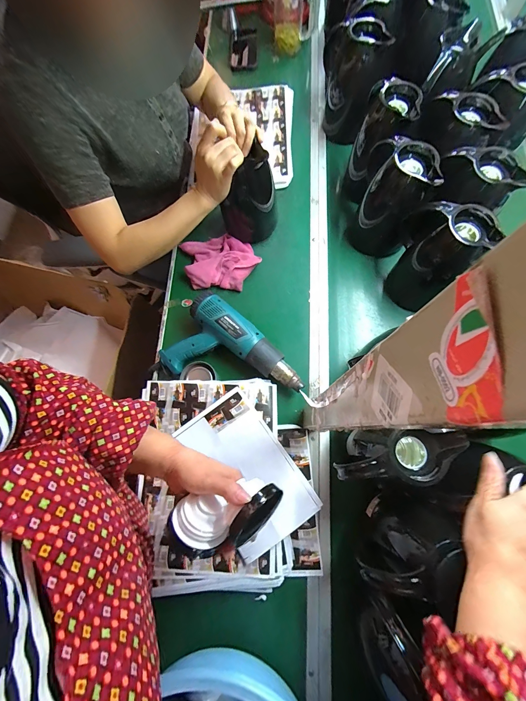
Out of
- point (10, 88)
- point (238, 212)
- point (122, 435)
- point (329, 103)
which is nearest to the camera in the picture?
point (122, 435)

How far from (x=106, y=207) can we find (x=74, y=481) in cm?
49.0

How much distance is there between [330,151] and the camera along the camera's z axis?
74.9 cm

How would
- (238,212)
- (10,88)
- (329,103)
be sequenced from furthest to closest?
(329,103)
(238,212)
(10,88)

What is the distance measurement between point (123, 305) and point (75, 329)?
293 mm

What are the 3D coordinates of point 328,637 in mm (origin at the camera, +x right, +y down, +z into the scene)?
(111, 485, 477)

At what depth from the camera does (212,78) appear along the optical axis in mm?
653

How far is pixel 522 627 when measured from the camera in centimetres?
23.7

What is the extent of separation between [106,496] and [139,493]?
0.265 m

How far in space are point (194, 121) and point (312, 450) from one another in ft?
3.131

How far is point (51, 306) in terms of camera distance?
115.7 centimetres

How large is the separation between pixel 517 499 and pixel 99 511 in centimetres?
42.8

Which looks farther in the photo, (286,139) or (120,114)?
(286,139)

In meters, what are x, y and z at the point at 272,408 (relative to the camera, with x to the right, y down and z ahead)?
(0.018, 0.111, 0.540)

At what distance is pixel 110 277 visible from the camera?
1040 mm

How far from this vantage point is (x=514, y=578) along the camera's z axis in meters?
0.261

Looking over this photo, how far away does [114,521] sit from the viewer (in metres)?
0.285

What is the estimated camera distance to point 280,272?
659 mm

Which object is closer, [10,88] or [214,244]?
[10,88]

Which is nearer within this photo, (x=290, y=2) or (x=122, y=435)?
(x=122, y=435)

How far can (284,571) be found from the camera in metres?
0.490

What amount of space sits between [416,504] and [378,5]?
104.2 centimetres

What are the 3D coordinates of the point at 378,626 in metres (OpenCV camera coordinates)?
(0.177, 0.421, 0.431)
